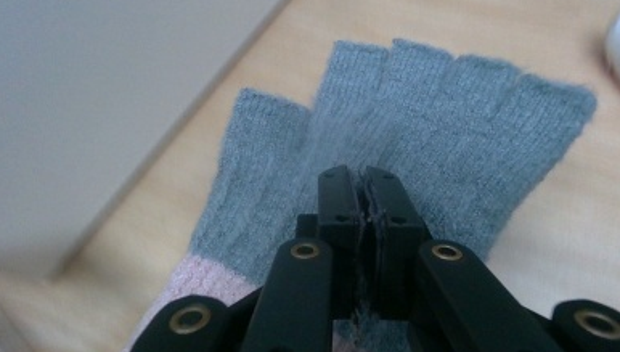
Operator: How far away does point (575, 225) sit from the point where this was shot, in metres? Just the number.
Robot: 0.145
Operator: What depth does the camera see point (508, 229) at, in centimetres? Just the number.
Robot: 14.8
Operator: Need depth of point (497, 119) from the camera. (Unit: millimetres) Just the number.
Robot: 115
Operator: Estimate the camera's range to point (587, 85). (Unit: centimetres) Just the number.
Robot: 18.0
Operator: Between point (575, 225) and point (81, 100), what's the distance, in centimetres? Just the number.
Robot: 21.2
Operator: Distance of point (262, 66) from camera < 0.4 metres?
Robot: Yep
